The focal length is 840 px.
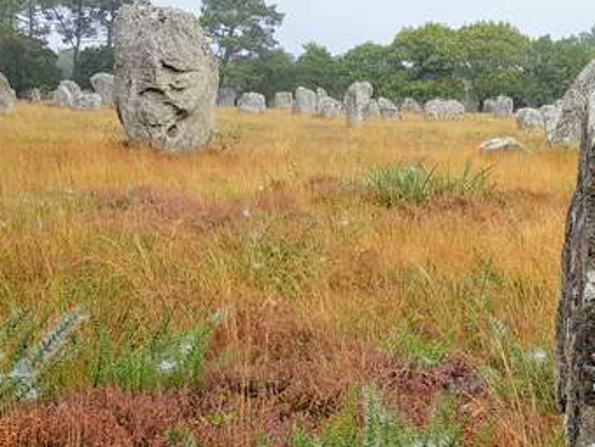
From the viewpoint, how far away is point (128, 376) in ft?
12.5

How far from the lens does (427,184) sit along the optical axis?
9.40 m

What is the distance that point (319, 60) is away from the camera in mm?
67711

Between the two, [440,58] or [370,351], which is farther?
[440,58]

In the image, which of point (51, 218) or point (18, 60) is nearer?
point (51, 218)

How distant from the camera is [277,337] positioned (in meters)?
4.67

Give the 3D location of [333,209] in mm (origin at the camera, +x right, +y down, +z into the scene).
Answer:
(376, -141, 8684)

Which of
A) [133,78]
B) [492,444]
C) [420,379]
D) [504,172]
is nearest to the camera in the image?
[492,444]

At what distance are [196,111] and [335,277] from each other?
9347 millimetres

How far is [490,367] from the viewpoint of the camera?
4038mm

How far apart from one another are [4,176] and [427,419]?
8.95 metres

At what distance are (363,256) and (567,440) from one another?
4.00 m

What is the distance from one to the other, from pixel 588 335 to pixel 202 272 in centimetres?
388

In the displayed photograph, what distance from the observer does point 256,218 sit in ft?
26.4

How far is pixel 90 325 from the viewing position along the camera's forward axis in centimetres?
479

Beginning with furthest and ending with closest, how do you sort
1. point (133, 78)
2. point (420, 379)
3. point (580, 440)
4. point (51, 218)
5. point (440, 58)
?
point (440, 58), point (133, 78), point (51, 218), point (420, 379), point (580, 440)

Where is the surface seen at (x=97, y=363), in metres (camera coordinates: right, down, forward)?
(-0.90, 0.64, 3.95)

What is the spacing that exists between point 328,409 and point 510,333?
1319 mm

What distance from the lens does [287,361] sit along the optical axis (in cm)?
424

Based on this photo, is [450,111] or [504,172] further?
[450,111]

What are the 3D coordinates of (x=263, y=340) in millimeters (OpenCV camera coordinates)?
(-182, 644, 4648)

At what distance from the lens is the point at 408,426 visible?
2.91 metres

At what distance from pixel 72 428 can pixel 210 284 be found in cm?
234
